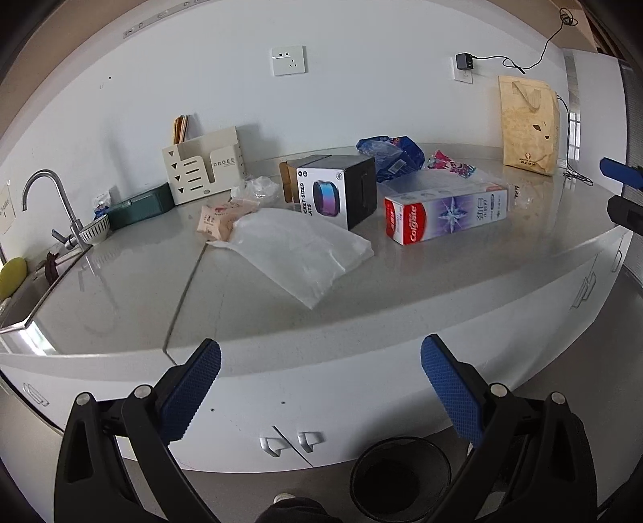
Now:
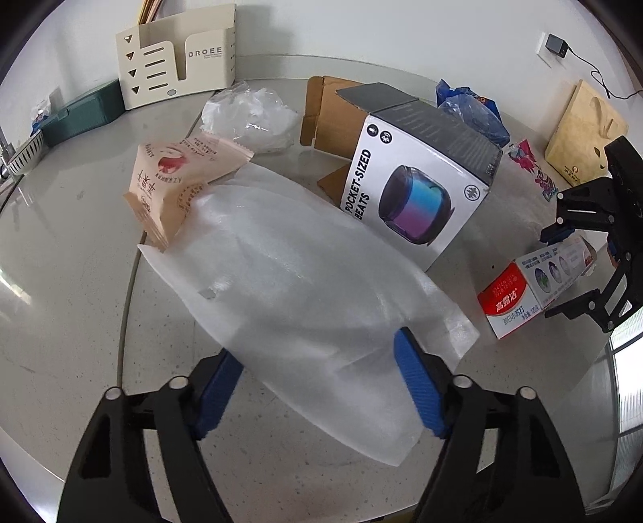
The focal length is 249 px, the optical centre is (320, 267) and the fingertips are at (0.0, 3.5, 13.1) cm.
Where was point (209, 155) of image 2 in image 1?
[238, 206]
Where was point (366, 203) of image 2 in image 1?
[310, 209]
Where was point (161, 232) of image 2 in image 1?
[216, 237]
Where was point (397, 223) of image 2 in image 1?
[324, 210]
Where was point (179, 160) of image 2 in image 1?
[224, 208]
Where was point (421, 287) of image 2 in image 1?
[338, 230]
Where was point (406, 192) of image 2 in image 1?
[320, 192]
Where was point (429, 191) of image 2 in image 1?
[327, 187]
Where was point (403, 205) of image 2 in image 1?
[322, 200]
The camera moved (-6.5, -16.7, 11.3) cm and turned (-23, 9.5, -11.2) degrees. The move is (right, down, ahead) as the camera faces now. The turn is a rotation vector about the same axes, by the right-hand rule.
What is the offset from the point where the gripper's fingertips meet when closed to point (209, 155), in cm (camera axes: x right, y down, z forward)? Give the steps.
In image 1: (238, 206)
Lens distortion: large, but it mostly cancels out here
Without the rotation = (238, 206) rotated by (23, -9.5, 11.2) degrees = (192, 43)
Disparity in y = 43 - 155 = -112 px
Pixels from centre = 43 - 267 = -224 px
Depth = (focal length * move down - pixels from centre * move ahead) / disparity = (249 * (-16.7) - (-224) * 11.3) / (-112) = (-4158.3 - (-2531.2)) / (-112) = -1627.1 / (-112) = 14.5 cm
Right of the camera ≈ -7.5 cm
Down from the camera ≈ -7.6 cm
Offset = (right, down, depth) - fingertips = (-7.5, -7.6, 14.5) - (0.0, 3.5, 13.1) = (-7.5, -11.1, 1.4) cm
Would closing now pinch that exact spot? no
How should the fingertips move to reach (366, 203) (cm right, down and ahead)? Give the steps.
In image 1: (310, 209)
Lens distortion: small
Without the rotation = (310, 209) rotated by (23, -9.5, 11.2) degrees = (287, 78)
Disparity in y = 78 - 203 = -125 px
Pixels from centre = 78 - 267 = -189 px
Depth = (focal length * move down - pixels from centre * move ahead) / disparity = (249 * (-16.7) - (-189) * 11.3) / (-125) = (-4158.3 - (-2135.7)) / (-125) = -2022.6 / (-125) = 16.2 cm
Right of the camera ≈ 3.1 cm
Down from the camera ≈ -4.3 cm
Offset = (right, down, depth) - fingertips = (3.1, -4.3, 16.2) - (0.0, 3.5, 13.1) = (3.1, -7.8, 3.1) cm
Would closing now pinch that exact spot? no
